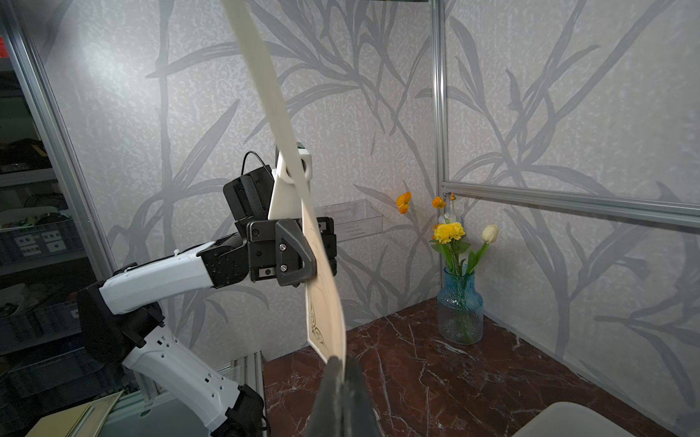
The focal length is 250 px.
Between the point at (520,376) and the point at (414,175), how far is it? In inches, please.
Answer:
23.5 in
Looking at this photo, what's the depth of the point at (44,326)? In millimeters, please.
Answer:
1449 mm
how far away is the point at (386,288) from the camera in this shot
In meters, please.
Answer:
0.945 m
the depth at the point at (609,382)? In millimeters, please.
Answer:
589 mm
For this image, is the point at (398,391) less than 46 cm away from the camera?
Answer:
No
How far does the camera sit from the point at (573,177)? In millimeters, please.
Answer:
583 mm
